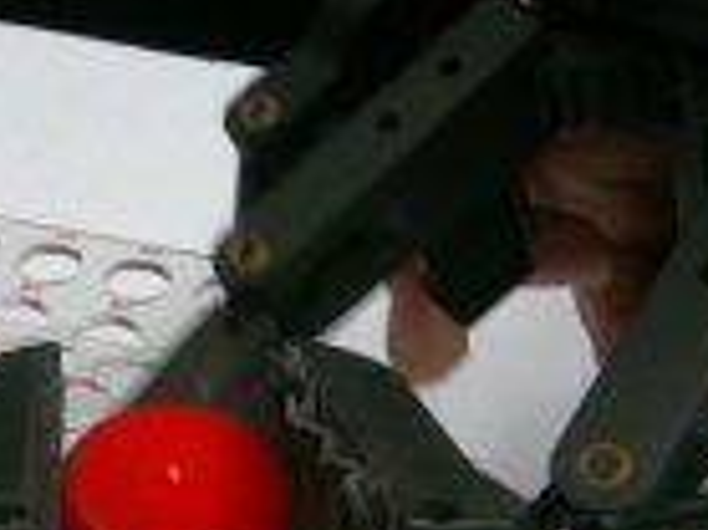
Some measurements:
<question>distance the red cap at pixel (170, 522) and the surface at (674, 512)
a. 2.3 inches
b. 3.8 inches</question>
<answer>a.</answer>
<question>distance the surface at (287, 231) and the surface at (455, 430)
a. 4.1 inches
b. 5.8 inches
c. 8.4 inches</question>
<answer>c.</answer>
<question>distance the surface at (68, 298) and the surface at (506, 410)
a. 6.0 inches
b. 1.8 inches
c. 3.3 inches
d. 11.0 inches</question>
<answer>a.</answer>
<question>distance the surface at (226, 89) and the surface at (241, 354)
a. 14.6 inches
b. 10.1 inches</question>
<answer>a.</answer>
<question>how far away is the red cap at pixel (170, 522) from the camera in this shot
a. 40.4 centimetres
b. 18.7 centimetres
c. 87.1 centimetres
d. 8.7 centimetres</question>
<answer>d.</answer>
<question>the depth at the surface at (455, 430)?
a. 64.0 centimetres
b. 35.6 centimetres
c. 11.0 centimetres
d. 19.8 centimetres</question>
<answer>b.</answer>
